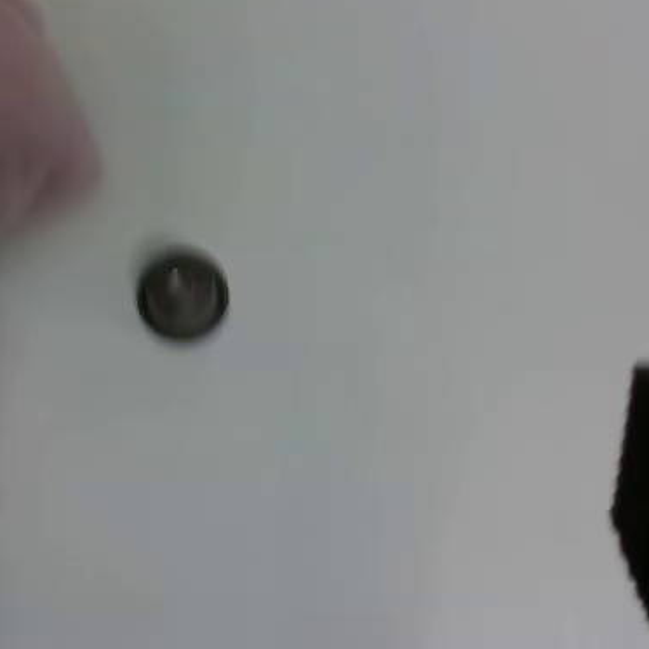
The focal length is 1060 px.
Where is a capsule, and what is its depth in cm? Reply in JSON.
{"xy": [181, 296], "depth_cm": 40.3}
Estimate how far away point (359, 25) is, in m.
0.43
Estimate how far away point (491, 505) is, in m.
0.39
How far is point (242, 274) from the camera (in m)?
0.41
